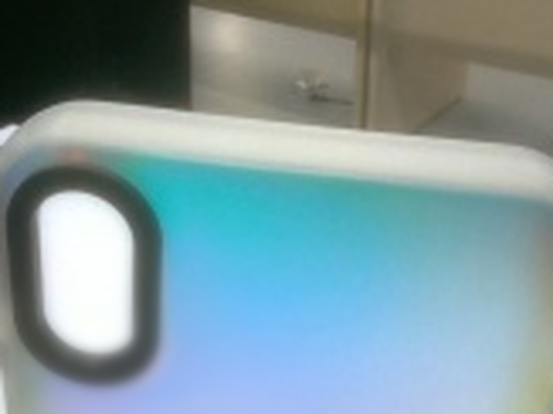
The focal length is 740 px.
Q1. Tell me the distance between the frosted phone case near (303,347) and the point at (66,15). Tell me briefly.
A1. Close to 1.56 m.

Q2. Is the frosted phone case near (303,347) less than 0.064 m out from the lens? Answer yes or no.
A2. No.

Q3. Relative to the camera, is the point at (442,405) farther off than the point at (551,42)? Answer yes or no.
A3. No.

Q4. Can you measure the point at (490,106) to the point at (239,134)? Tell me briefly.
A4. Around 2.27 m.

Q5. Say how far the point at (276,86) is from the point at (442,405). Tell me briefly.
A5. Best guess: 2.36 m.

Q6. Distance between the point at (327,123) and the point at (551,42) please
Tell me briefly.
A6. Around 0.74 m.

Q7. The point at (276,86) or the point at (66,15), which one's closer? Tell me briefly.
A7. It looks like the point at (66,15) is nearer.

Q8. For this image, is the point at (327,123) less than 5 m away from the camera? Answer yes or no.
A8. Yes.

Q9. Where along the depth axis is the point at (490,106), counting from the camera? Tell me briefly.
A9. Roughly 2.24 m from the viewpoint.

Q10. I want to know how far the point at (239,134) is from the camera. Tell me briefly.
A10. About 0.08 m from the camera.

